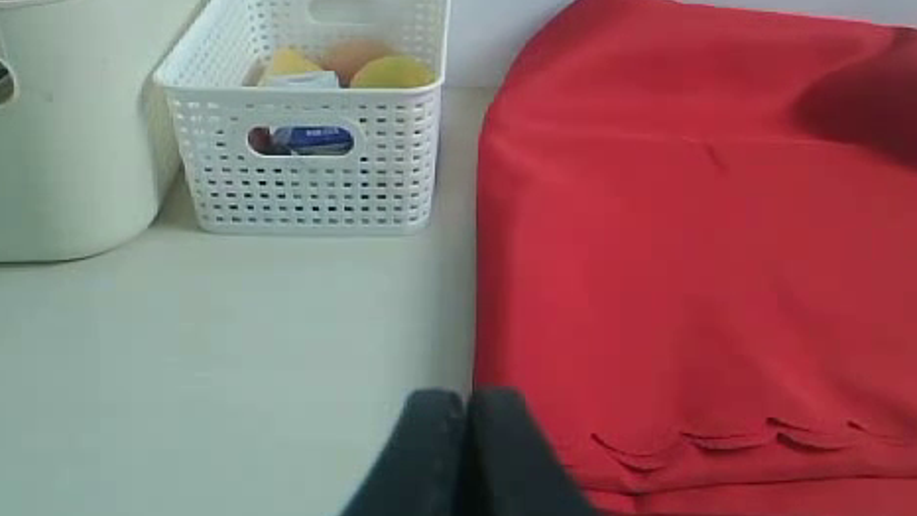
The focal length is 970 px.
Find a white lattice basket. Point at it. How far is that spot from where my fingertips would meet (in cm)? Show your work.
Where the fingertips would meet: pixel (471, 463), depth ≈ 12.0 cm
White lattice basket: pixel (372, 190), depth ≈ 50.9 cm
Forward = object depth - fingertip depth = 50.9 - 12.0 = 38.9 cm
Right of the fingertips ≈ -4.7 cm
Down from the fingertips ≈ -3.4 cm
Distance = sqrt(forward^2 + right^2 + down^2) = sqrt(38.9^2 + (-4.7)^2 + (-3.4)^2) = 39.3 cm
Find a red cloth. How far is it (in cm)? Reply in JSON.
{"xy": [784, 292], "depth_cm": 45.5}
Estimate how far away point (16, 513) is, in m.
0.35
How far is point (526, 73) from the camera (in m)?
0.61
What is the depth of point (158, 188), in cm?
52.3
